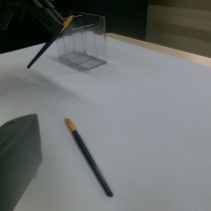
**Give me the range from the camera to pixel (122, 187). Give it in centimeters. No need to be exact.**
22 centimeters

**Distance from camera to pixel (14, 156): does it exceed 5 centimeters?**
yes

**Please determine whether pixel (138, 14) is closer to the camera than pixel (5, 46).**
no

**is pixel (137, 176) nearer to camera compared to pixel (137, 64)**
yes

**Between pixel (137, 64) and pixel (5, 46), what's the distance? Give it in centimeters. No need to be exact.**
64 centimeters

**Tell me the distance between the camera and pixel (174, 78). Give it in centimeters. No need to be exact.**
41 centimeters

**If you stretched a string from pixel (14, 156) straight to pixel (122, 187), how long would it be? Give it in centimeters. No need to be exact.**
17 centimeters

